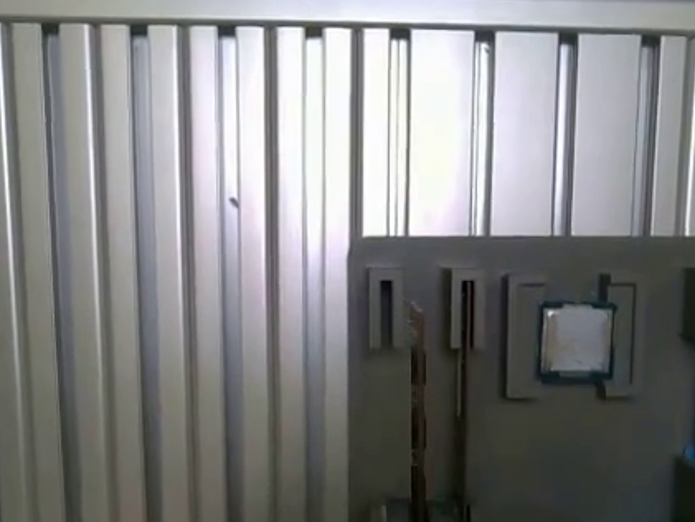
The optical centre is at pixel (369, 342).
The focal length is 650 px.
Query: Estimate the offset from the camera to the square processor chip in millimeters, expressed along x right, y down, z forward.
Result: (94, 0, 297)
